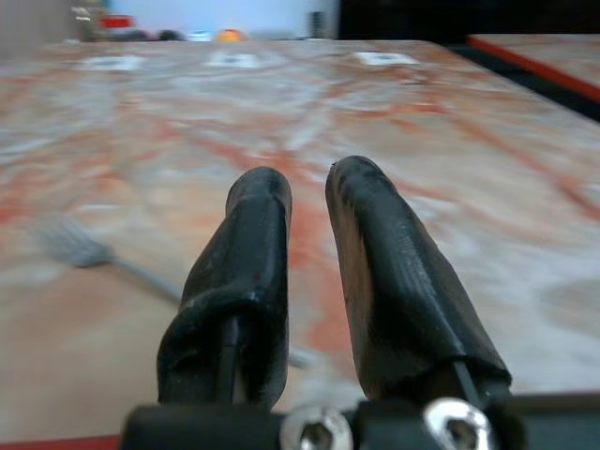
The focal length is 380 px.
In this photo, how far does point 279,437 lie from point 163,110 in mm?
492

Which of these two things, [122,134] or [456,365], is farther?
[122,134]

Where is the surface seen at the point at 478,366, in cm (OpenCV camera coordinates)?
(3.4, 2.7, 7.1)

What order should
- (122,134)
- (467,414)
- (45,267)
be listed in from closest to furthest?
(467,414), (45,267), (122,134)

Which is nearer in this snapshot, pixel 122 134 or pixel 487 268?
pixel 487 268

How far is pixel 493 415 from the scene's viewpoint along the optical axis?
6.2cm

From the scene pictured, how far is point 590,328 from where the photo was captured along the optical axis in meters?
0.19

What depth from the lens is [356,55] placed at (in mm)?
803

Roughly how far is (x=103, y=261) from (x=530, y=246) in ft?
0.91

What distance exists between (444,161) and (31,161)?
0.39 metres

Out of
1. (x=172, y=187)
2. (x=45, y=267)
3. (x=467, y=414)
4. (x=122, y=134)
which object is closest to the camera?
(x=467, y=414)

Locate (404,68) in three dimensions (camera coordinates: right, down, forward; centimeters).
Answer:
(19.9, -28.4, 70.6)

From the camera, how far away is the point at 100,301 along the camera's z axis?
208 mm

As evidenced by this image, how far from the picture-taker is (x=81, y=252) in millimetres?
237

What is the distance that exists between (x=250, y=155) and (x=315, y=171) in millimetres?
69

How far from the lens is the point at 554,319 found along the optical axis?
0.651 ft

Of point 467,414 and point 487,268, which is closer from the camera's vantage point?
point 467,414

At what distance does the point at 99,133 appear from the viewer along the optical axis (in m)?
0.42

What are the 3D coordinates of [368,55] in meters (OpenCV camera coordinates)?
(0.151, -0.351, 0.804)

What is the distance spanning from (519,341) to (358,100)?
40.2 centimetres

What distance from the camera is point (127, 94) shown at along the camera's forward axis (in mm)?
545

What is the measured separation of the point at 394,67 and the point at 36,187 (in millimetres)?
623

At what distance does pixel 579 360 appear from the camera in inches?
6.95
